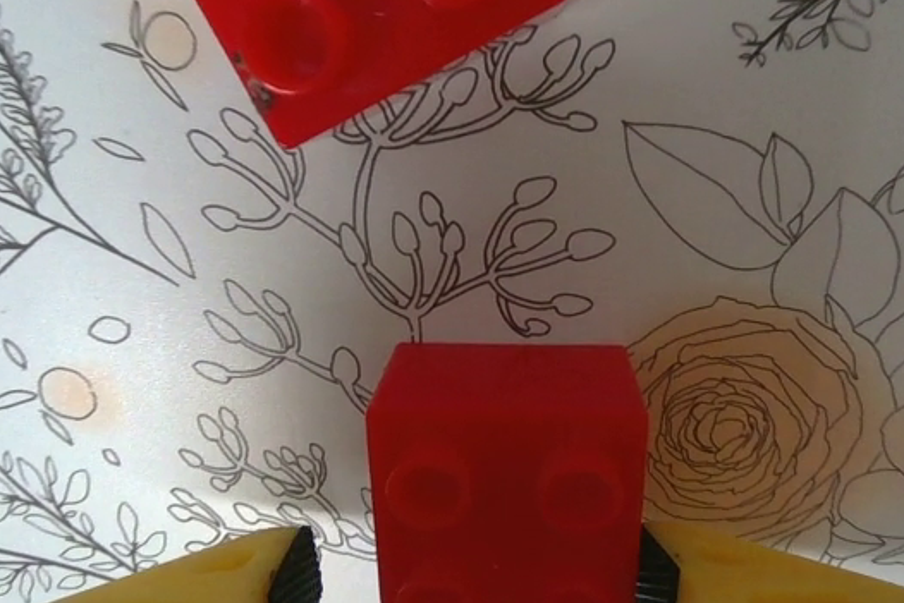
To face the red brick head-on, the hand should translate zero centimetres right and two centimetres up.
